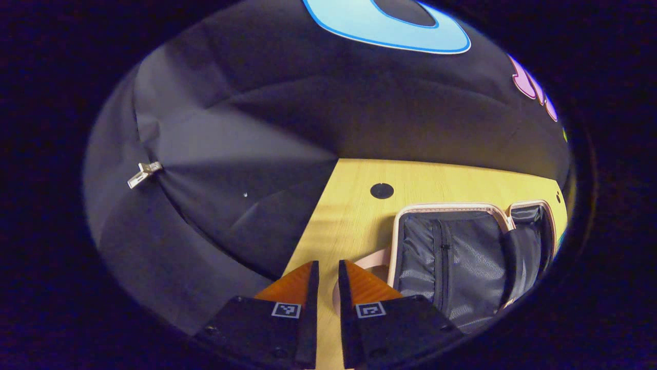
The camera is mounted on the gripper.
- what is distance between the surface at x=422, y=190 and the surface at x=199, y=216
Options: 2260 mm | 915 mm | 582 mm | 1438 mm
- 582 mm
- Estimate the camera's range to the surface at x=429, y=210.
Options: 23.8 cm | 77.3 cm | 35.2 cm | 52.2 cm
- 23.8 cm
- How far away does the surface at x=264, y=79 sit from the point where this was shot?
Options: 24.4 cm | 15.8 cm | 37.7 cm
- 24.4 cm
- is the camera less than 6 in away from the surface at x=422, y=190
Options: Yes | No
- No
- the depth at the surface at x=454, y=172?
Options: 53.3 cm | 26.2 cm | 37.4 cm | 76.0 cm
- 37.4 cm
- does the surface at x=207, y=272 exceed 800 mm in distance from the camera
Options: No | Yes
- No
